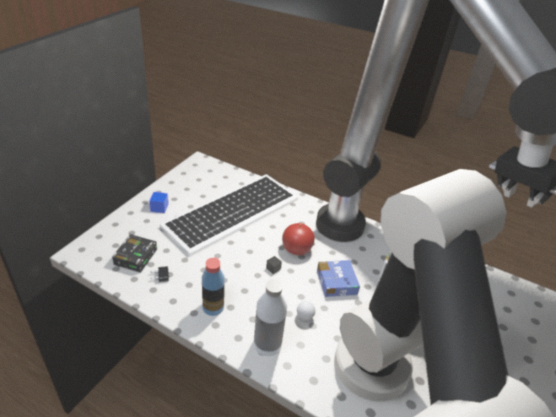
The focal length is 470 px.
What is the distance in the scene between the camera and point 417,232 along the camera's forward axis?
608 millimetres

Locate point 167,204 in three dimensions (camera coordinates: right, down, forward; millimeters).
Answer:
(-291, -10, 1208)

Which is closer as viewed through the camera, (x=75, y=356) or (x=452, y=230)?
(x=452, y=230)

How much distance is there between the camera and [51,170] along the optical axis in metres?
1.198

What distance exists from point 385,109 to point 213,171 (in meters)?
0.575

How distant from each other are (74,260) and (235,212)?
0.406m

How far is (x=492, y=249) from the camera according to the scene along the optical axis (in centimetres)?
260.7

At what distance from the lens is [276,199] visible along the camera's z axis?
1251 millimetres

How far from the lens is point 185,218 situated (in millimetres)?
1161

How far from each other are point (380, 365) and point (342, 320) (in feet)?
0.311

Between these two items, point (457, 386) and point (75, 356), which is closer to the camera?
point (457, 386)

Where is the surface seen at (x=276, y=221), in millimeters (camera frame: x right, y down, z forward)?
(-5, 34, 1207)

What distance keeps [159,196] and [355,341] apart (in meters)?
0.634

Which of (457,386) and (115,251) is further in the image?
(115,251)

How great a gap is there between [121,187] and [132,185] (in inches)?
2.03

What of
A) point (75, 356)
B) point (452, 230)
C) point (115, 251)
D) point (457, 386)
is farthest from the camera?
point (75, 356)

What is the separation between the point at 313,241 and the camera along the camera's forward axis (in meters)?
1.092

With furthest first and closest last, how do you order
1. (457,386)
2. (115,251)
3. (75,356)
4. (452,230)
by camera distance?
(75,356)
(115,251)
(452,230)
(457,386)

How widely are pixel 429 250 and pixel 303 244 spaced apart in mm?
502

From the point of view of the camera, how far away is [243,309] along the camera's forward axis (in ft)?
3.204

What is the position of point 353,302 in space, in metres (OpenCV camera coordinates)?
(0.162, 0.203, 1.020)

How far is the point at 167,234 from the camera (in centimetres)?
112.8

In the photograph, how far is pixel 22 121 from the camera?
3.500 feet
